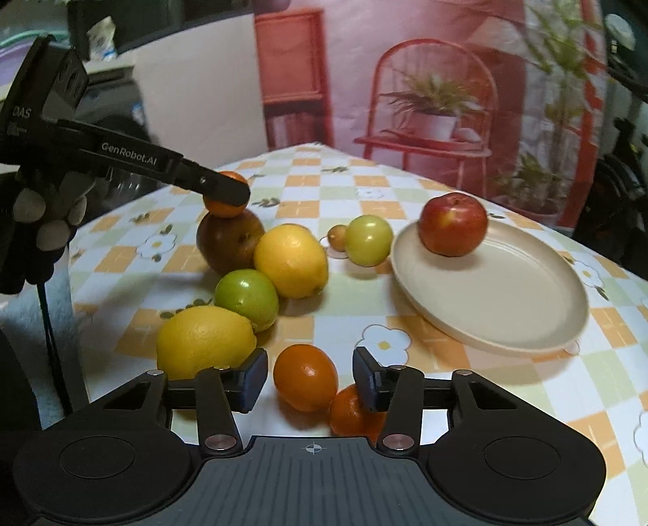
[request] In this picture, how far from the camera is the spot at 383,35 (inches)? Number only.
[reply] 24.5
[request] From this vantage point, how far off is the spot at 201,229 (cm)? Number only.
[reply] 24.5
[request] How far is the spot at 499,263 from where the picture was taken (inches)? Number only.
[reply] 10.3
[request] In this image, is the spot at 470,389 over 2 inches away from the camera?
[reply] yes
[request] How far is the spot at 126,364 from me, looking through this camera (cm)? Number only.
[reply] 19.9
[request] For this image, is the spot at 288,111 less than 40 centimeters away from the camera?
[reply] no
